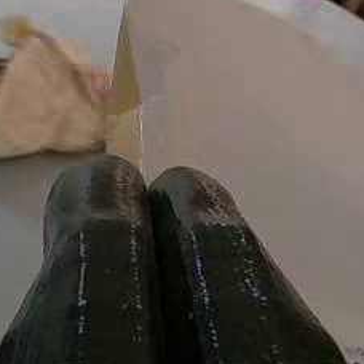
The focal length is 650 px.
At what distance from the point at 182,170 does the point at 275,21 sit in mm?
101

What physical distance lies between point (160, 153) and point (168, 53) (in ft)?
0.10

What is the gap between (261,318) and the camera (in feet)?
0.22

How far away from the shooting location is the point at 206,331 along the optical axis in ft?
0.21

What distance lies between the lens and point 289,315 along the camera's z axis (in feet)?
0.22

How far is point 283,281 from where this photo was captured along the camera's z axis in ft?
0.24

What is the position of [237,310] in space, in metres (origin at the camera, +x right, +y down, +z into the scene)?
(0.005, 0.012, 0.066)

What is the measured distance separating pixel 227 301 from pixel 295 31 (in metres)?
0.14

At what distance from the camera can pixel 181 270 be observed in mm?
71

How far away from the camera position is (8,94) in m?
0.38

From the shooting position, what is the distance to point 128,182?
0.09 metres

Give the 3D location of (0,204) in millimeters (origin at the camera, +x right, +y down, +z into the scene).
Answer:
(-103, 13, 363)

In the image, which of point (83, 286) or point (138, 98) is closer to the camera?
point (83, 286)

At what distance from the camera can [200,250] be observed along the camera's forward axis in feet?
0.24

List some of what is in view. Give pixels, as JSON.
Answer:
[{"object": "white paper bag", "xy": [267, 123]}]
